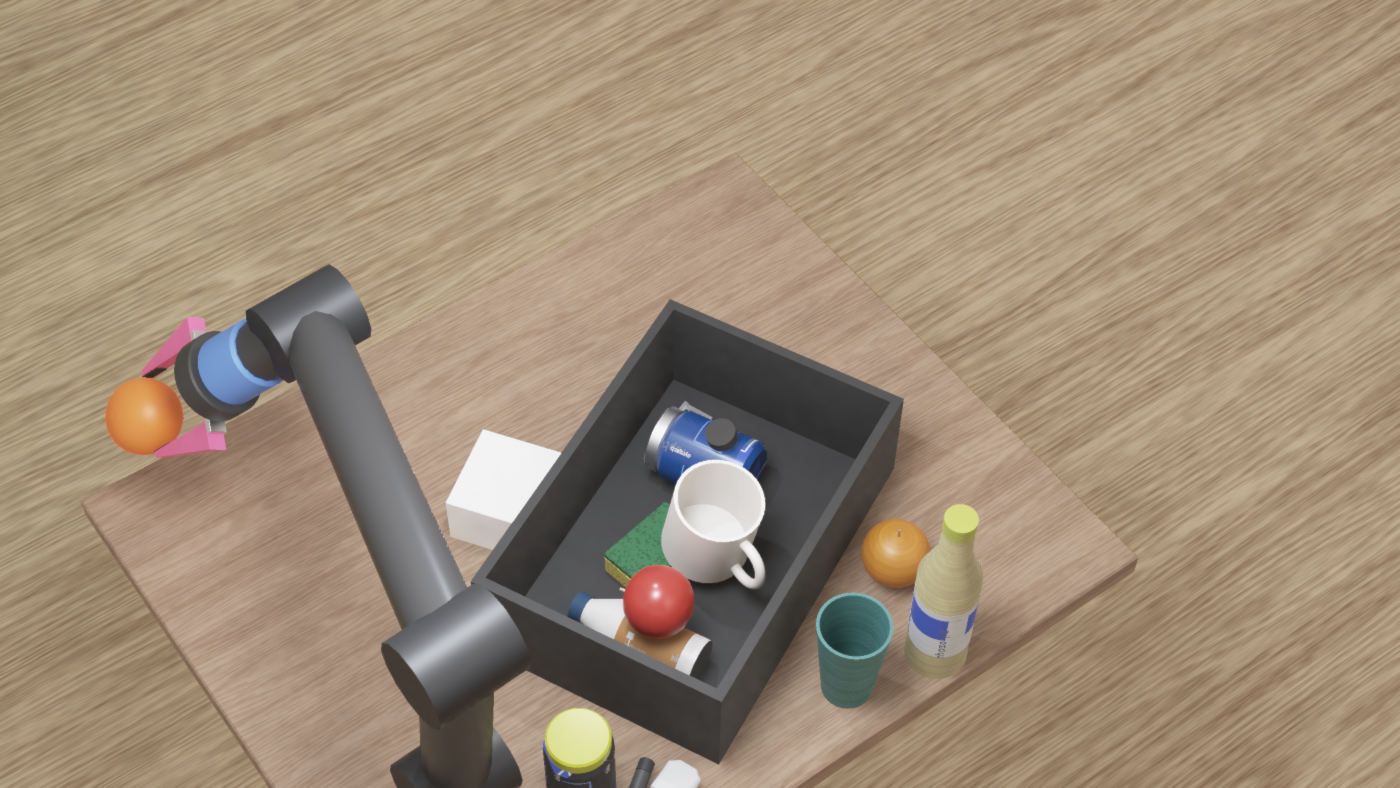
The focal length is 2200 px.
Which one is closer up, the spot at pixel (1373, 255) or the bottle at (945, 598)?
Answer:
the bottle at (945, 598)
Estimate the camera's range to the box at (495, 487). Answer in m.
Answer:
2.14 m
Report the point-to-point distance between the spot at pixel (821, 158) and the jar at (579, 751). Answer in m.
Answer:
1.86 m
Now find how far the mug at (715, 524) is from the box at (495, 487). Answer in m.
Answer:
0.22 m
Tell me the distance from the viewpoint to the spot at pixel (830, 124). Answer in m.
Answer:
3.66 m
